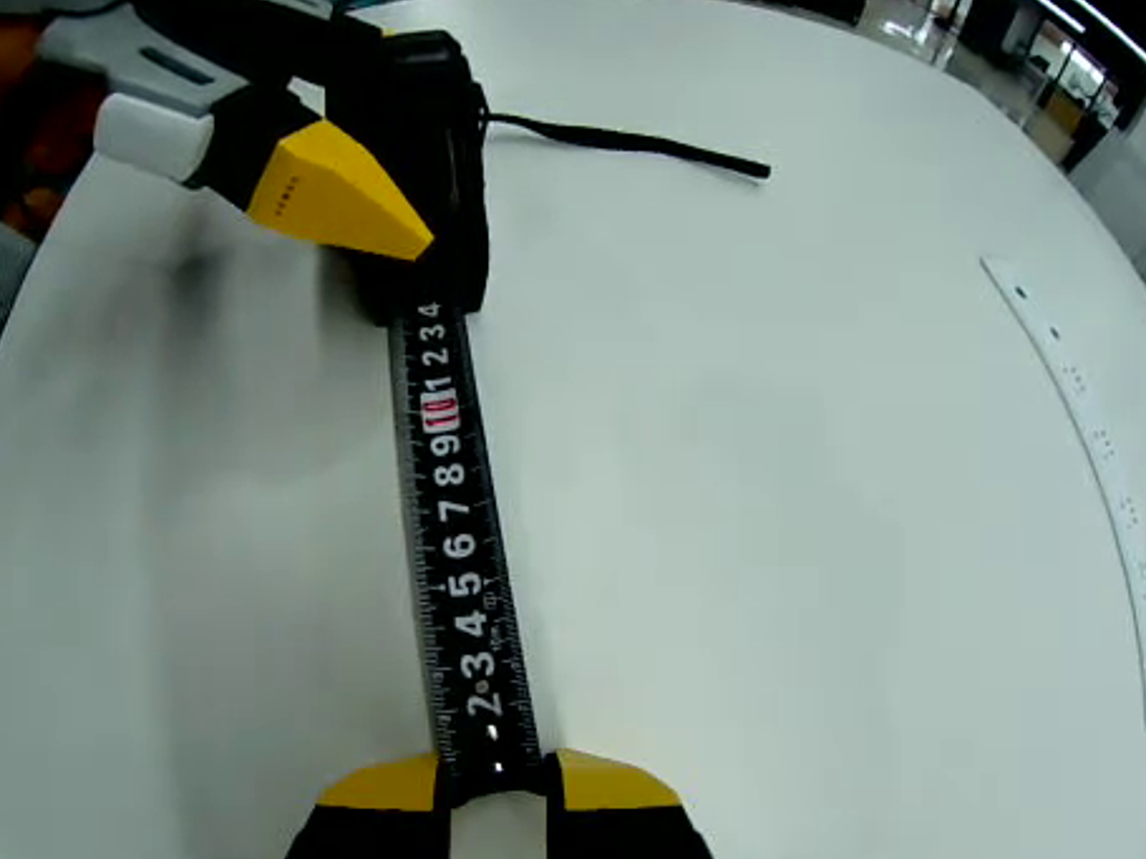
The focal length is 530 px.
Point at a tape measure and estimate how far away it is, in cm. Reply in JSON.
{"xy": [477, 686], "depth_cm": 11.5}
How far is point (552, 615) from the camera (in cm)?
13.8
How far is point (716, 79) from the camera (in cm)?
25.2
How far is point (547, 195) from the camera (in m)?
0.198
